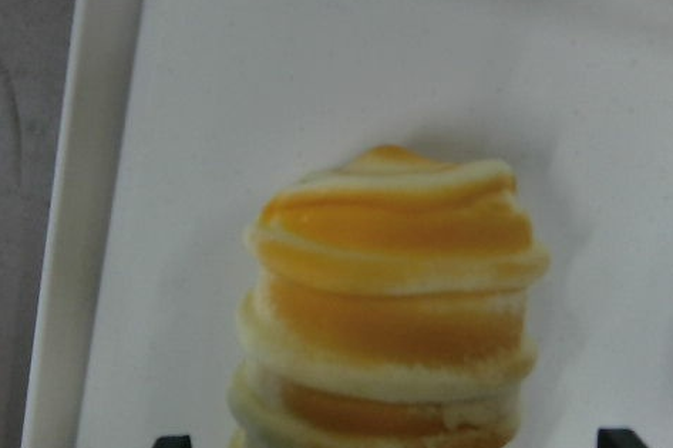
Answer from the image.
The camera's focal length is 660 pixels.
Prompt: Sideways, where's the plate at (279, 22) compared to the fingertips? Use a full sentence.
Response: The horizontal offset in the image from the tool tip to the plate at (279, 22) is 0.026 m left.

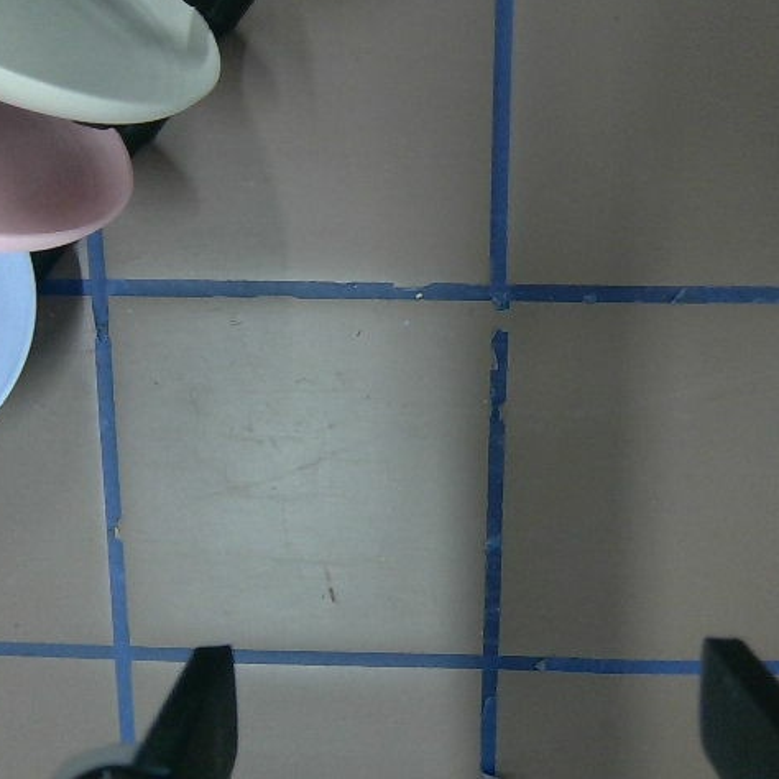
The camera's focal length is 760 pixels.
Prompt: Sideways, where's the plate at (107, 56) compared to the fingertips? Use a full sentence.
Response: The horizontal offset in the image from the tool tip to the plate at (107, 56) is 0.137 m left.

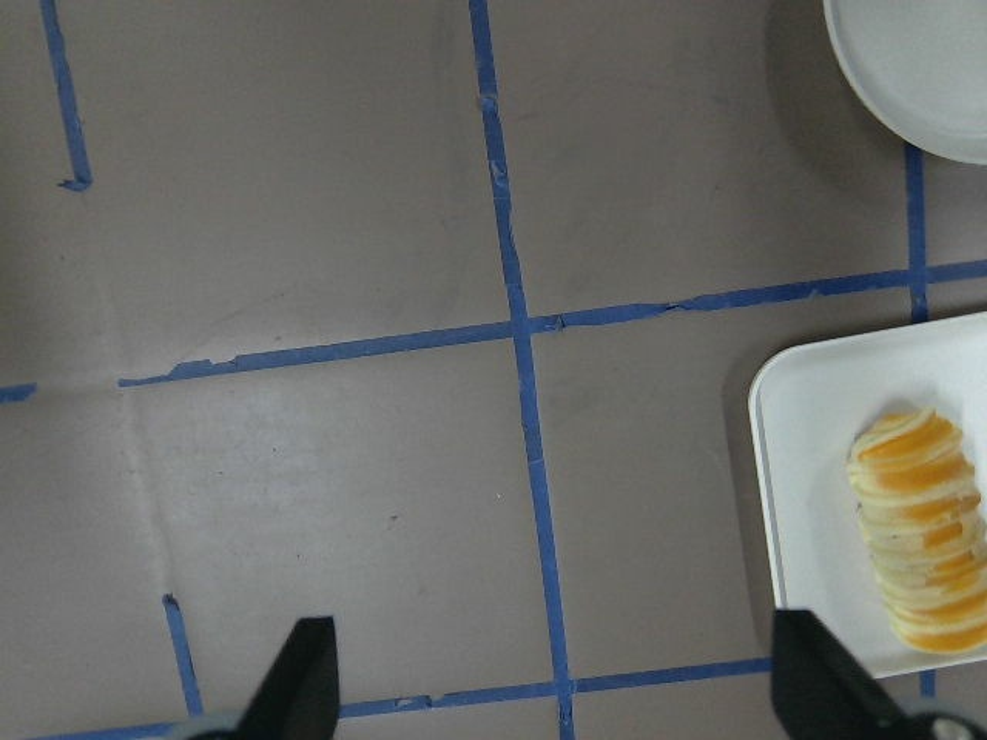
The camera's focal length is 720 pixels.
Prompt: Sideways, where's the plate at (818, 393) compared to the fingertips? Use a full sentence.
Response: The horizontal offset in the image from the tool tip to the plate at (818, 393) is 0.182 m right.

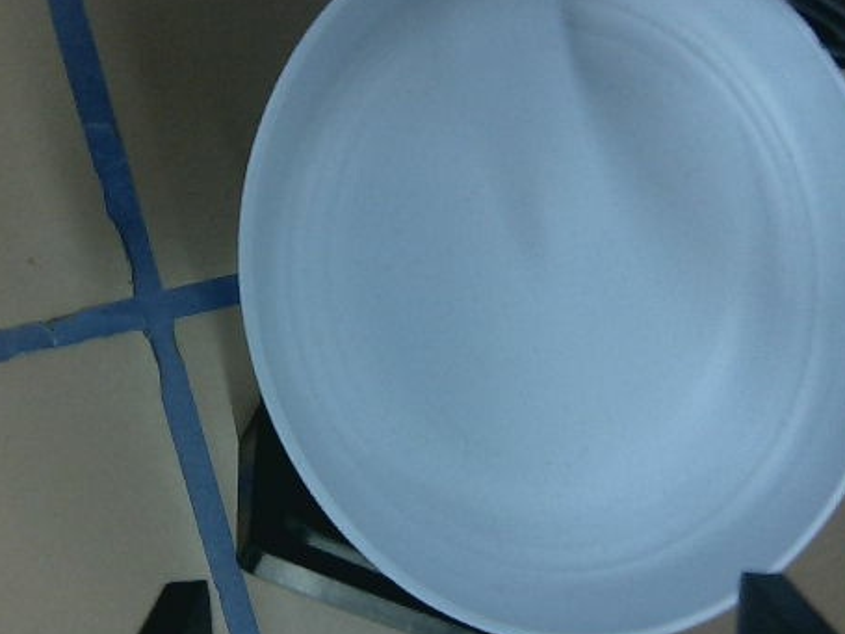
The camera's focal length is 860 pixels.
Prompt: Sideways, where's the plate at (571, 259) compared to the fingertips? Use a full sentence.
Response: The horizontal offset in the image from the tool tip to the plate at (571, 259) is 0.038 m right.

